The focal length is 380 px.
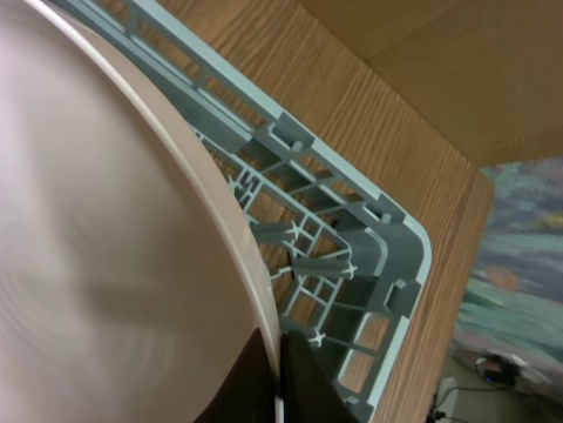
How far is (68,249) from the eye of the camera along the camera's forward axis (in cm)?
11.6

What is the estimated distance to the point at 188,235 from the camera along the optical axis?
9.9 cm

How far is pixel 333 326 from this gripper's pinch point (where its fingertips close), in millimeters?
240

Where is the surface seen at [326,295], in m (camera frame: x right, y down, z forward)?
(0.040, 0.075, 0.340)

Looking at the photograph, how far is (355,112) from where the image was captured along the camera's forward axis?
403 mm

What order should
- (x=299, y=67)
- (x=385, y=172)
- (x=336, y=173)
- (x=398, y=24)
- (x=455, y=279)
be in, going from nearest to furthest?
(x=336, y=173) < (x=398, y=24) < (x=299, y=67) < (x=385, y=172) < (x=455, y=279)

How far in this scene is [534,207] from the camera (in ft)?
1.69

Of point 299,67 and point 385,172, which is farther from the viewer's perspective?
point 385,172

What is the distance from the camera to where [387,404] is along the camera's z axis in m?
0.38

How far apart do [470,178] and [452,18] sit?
0.723 ft

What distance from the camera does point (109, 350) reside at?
0.13 meters

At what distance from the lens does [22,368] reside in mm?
142

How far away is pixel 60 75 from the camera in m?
0.09

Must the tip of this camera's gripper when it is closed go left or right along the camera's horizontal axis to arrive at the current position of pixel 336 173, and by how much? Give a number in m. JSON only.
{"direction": "right", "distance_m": 0.039}

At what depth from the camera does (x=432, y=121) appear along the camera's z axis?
1.445ft

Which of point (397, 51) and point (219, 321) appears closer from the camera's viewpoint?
point (219, 321)

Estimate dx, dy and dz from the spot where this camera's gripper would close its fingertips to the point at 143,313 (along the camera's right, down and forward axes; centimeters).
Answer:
(-4.1, -0.3, 2.1)

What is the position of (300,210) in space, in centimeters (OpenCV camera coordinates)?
(1.7, -0.1, 33.9)

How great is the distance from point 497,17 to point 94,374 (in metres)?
0.36

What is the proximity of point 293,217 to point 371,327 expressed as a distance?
0.11 metres

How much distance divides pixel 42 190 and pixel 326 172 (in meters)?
0.21

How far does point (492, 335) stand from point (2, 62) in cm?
125.0

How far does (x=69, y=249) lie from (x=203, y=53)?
0.500 ft

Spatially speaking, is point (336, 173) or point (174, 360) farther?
point (336, 173)

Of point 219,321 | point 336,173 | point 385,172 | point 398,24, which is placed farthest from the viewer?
point 385,172

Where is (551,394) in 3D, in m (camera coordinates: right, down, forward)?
(0.975, 0.658, 1.374)

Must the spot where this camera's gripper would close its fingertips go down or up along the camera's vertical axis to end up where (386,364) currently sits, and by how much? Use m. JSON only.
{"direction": "down", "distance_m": 0.073}
